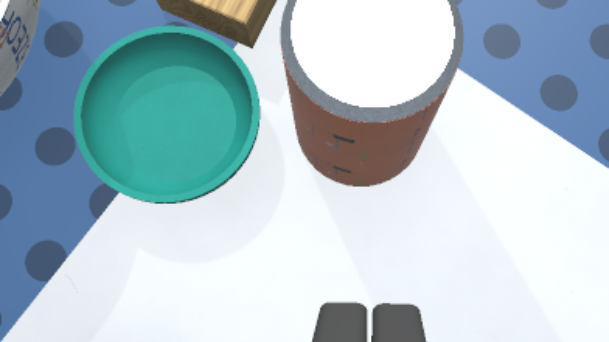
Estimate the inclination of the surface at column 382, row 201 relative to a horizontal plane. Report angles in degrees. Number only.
0

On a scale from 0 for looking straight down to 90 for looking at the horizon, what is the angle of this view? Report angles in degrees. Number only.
13

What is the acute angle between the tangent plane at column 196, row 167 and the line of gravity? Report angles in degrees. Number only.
89

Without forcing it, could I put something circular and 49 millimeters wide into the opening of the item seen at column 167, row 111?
Yep

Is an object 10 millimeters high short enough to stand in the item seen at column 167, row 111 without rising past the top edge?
Yep

